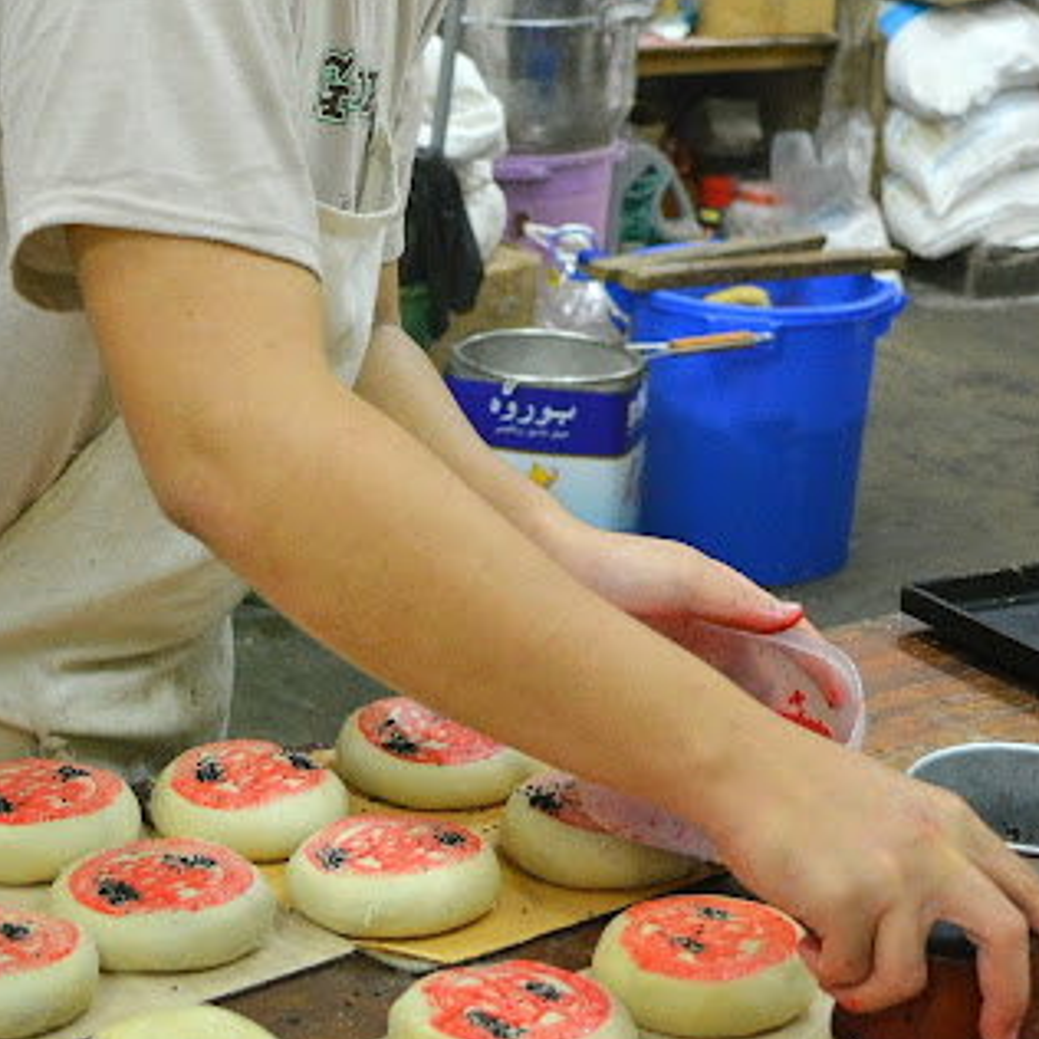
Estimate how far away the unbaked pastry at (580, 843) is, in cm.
156.2
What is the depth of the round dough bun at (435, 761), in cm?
166.0
